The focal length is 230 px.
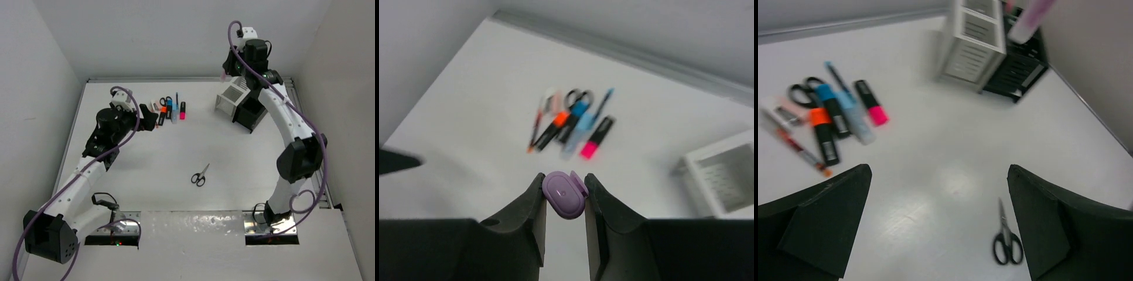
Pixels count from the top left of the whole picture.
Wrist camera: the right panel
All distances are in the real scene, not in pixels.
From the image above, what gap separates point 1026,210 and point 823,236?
9.3cm

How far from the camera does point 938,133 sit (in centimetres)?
46.5

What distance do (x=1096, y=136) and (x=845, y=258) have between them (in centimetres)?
69.8

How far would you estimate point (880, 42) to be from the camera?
20.79 inches

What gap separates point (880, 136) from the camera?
0.421 metres

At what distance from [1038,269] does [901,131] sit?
0.373 meters

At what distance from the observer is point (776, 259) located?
6.9 cm

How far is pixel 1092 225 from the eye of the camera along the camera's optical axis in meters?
0.063

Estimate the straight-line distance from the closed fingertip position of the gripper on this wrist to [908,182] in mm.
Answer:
262

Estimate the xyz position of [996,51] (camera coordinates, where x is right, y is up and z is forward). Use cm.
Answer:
(9.7, 18.0, 44.8)

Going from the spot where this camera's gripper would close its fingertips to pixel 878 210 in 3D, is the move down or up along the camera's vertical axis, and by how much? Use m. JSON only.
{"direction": "down", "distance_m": 0.090}

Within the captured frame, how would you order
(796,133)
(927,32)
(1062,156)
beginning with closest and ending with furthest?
(796,133)
(1062,156)
(927,32)

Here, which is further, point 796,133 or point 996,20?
point 996,20

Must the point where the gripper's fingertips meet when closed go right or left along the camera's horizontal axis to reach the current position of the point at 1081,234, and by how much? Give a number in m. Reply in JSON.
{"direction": "right", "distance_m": 0.046}

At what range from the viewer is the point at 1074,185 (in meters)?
0.521

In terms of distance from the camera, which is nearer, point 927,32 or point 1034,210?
point 1034,210

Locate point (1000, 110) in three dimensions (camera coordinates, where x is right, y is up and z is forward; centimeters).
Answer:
(13.0, 8.0, 55.4)

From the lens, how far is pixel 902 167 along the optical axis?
0.408 m

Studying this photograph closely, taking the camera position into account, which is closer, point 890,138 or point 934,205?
point 934,205

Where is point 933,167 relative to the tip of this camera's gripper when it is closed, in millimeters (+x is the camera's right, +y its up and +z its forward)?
(-19, -28, 278)

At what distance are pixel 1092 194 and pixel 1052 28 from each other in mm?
550

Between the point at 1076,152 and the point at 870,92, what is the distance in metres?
0.504

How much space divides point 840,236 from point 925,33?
58.6 cm

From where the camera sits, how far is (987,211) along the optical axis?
42.2 cm

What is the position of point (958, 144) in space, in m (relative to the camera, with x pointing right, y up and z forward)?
(0.024, -0.002, 0.469)

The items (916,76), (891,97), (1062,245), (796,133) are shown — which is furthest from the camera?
(916,76)

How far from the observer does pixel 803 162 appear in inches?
14.11
